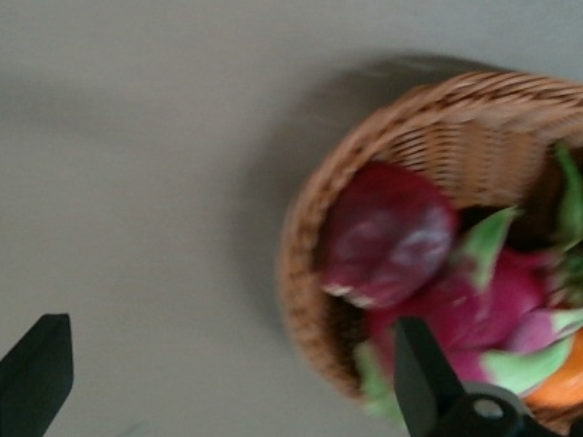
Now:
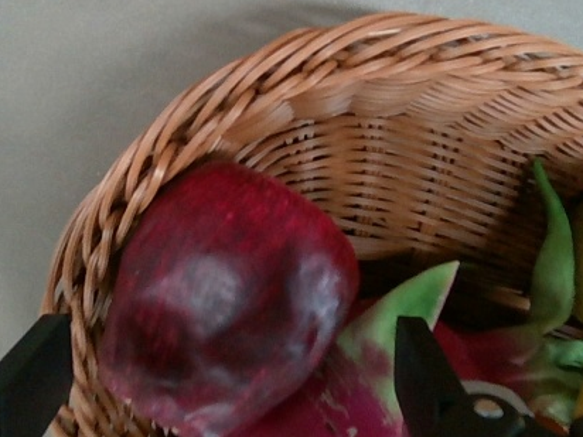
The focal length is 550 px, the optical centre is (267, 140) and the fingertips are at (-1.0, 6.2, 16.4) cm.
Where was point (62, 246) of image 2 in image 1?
[293, 212]
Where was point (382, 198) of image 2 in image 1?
[459, 173]
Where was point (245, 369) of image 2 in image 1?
[401, 271]
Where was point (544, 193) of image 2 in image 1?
[562, 164]
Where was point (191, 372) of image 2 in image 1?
[374, 273]
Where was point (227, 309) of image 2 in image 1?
[391, 240]
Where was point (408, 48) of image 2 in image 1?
[479, 92]
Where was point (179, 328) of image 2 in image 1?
[367, 249]
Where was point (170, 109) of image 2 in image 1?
[350, 136]
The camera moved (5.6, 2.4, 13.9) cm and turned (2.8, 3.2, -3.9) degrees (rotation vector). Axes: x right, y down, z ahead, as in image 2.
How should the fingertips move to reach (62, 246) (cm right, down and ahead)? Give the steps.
Match in image 1: (293, 212)
Lens distortion: small
Without the rotation = (293, 212) rotated by (-2.8, -3.2, 3.9) degrees = (256, 240)
Shift in x = 256 - 62 = 194 px
Pixels from centre = 256 - 267 = -11 px
Depth = (focal length × move right - pixels from centre × move ahead) / shift = (550 × 5.6 - (-11) × 13.9) / 194 = (3080 - (-152.9)) / 194 = 3232.9 / 194 = 16.7 cm
Right of the camera = (x - centre x) × depth / focal length = (62 - 267) × 16.7 / 550 = -6.2 cm
Down from the camera = (y - centre y) × depth / focal length = (246 - 140) × 16.7 / 550 = 3.2 cm
From the fingertips = (right, down, depth) - fingertips = (-6.2, 3.2, 16.7) - (-1.0, 6.2, 16.4) = (-5.2, -3.0, 0.3) cm
Between the fingers? no
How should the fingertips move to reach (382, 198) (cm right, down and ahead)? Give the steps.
Match in image 1: (459, 173)
Lens distortion: small
Without the rotation = (459, 173) rotated by (-2.8, -3.2, 3.9) degrees = (422, 211)
Shift in x = 422 - 382 = 40 px
Pixels from centre = 422 - 267 = 155 px
Depth = (focal length × move right - pixels from centre × move ahead) / shift = (550 × 5.6 - 155 × 13.9) / 40 = (3080 - 2154.5) / 40 = 925.5 / 40 = 23.1 cm
Right of the camera = (x - centre x) × depth / focal length = (382 - 267) × 23.1 / 550 = 4.8 cm
Down from the camera = (y - centre y) × depth / focal length = (198 - 140) × 23.1 / 550 = 2.4 cm
From the fingertips = (right, down, depth) - fingertips = (4.8, 2.4, 23.1) - (-1.0, 6.2, 16.4) = (5.8, -3.8, 6.7) cm
Between the fingers? no
